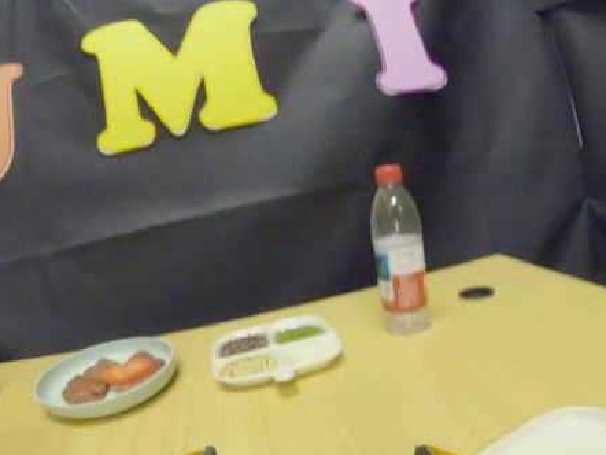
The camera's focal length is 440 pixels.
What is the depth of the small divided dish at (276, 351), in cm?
54.8
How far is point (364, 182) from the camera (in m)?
0.876
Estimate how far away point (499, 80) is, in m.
0.876
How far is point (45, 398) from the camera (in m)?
0.455
